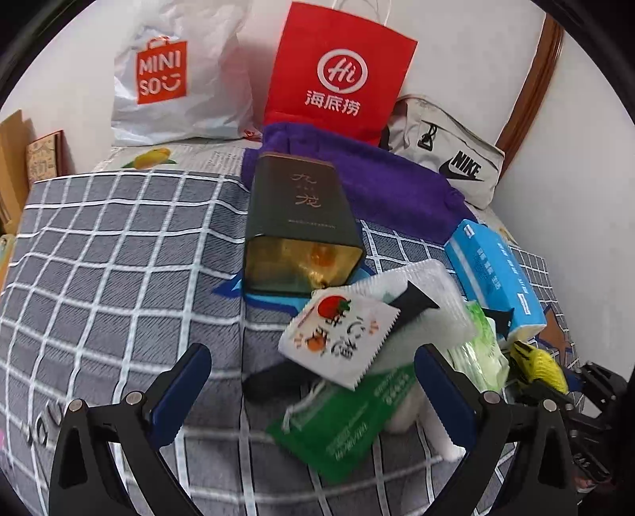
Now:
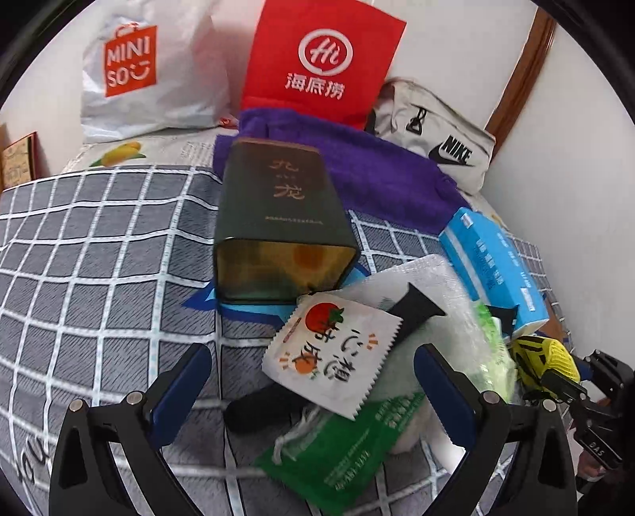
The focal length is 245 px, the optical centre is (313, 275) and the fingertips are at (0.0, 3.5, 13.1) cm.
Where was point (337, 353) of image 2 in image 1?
[343, 335]
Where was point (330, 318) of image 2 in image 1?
[339, 308]
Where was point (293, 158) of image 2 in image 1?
[312, 172]
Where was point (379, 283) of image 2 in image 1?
[382, 281]
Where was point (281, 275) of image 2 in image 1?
[299, 272]
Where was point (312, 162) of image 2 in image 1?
[328, 176]
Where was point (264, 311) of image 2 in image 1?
[282, 302]
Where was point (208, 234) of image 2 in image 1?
[236, 234]
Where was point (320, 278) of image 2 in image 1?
[332, 275]
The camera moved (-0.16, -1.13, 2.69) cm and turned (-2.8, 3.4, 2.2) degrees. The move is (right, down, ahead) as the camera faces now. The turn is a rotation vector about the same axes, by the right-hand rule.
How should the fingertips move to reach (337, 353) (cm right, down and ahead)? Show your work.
Match in image 1: (343, 335)
Lens distortion: small
Corrected for the turn = (343, 335) rotated by (2.8, -3.4, -2.2) degrees = (330, 321)
Disparity in y = 321 - 353 = -32 px
Pixels from centre = 321 - 275 = 46 px
Depth = (focal length * move down - pixels from centre * move ahead) / disparity = (245 * (-1.13) - 46 * 2.69) / (-32) = (-276.85 - 123.74) / (-32) = -400.59 / (-32) = 12.5 cm
Right of the camera = (x - centre x) * depth / focal length = (337 - 313) * 12.5 / 245 = 1.2 cm
Down from the camera = (y - centre y) * depth / focal length = (353 - 275) * 12.5 / 245 = 4.0 cm
From the fingertips = (right, down, depth) - fingertips = (1.2, 4.0, 12.5) - (0.0, 3.5, 13.1) = (1.2, 0.5, -0.6) cm
Between the fingers? yes
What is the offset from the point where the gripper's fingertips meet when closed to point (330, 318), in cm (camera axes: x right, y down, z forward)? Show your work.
Match in image 1: (339, 308)
Lens distortion: small
Corrected for the turn = (339, 308) rotated by (2.8, -3.4, -2.2) degrees = (325, 295)
Disparity in y = 295 - 318 = -23 px
Pixels from centre = 295 - 275 = 20 px
Depth = (focal length * move down - pixels from centre * move ahead) / disparity = (245 * (-1.13) - 20 * 2.69) / (-23) = (-276.85 - 53.8) / (-23) = -330.65 / (-23) = 14.4 cm
Right of the camera = (x - centre x) * depth / focal length = (330 - 313) * 14.4 / 245 = 1.0 cm
Down from the camera = (y - centre y) * depth / focal length = (318 - 275) * 14.4 / 245 = 2.5 cm
From the fingertips = (right, down, depth) - fingertips = (1.0, 2.5, 14.4) - (0.0, 3.5, 13.1) = (1.0, -1.0, 1.3) cm
Between the fingers? no
